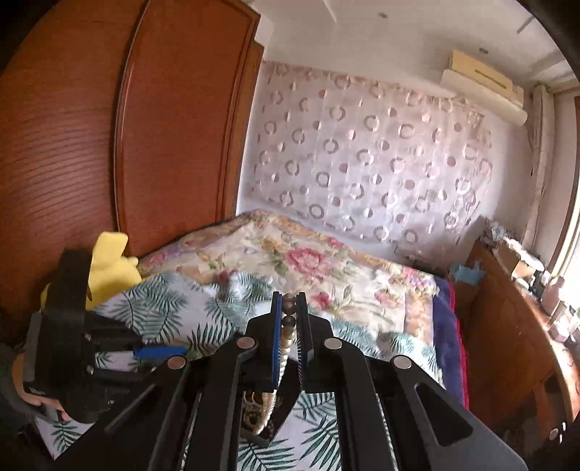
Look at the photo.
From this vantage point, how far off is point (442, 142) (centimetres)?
142.0 centimetres or so.
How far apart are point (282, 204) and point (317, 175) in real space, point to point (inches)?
Best guess: 18.7 inches.
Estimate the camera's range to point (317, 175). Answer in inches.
Roughly 79.4 inches from the viewpoint.
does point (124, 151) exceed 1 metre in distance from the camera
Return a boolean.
False
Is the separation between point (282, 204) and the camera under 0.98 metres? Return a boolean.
False
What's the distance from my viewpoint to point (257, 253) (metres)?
It's 1.128 metres away.
